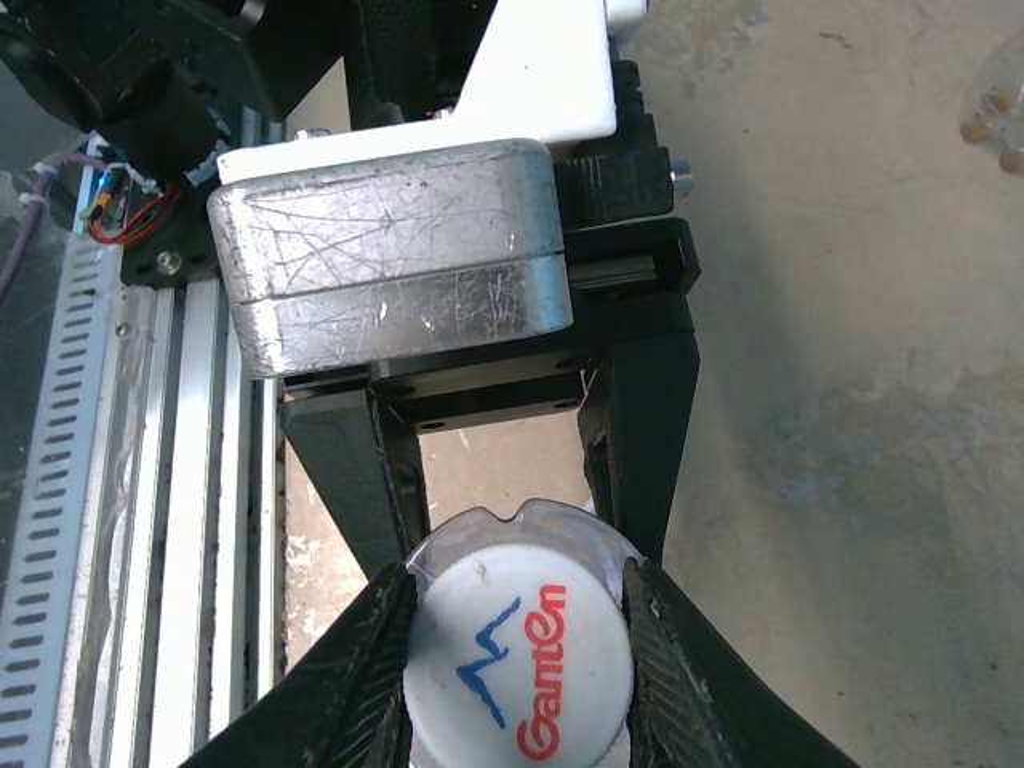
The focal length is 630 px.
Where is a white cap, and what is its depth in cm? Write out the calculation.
Location: (520, 660)
Endpoints: (410, 656), (631, 656)
Size in the image = 631 - 410 = 221 px
True size ≈ 3.0 cm
Distance = focal length × true size / size in the image = 630 × 3.0 / 221 = 8.6 cm
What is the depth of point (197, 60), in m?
0.182
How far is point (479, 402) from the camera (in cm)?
17.4
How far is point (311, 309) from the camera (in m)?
0.072
